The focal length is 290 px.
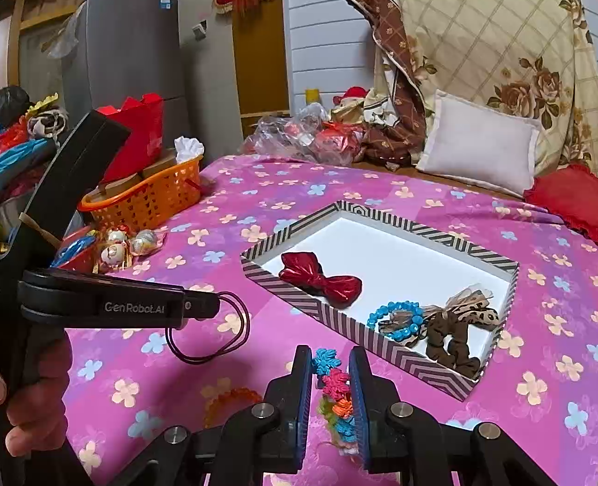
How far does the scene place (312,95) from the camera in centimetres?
120.0

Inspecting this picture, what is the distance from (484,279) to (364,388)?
1.172 ft

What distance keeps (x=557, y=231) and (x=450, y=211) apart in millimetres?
300

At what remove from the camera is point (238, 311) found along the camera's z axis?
342 mm

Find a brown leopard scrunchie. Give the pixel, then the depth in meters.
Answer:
(452, 338), 0.249 meters

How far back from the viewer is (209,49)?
1396 mm

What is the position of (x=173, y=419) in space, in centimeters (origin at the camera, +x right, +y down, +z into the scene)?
(-12.8, 16.5, 22.1)

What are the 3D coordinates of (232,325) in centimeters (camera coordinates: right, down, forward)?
(-8.1, 9.8, 32.8)

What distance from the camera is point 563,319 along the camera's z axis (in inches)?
10.10

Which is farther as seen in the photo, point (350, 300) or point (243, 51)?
point (243, 51)

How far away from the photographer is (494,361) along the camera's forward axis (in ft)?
0.765

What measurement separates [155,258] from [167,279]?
0.092 meters

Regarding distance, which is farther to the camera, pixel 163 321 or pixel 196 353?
pixel 196 353

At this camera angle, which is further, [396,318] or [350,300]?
[350,300]

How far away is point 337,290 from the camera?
1.095ft

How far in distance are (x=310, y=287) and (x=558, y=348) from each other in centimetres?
33.9

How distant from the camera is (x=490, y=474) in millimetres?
35

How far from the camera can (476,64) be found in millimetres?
744
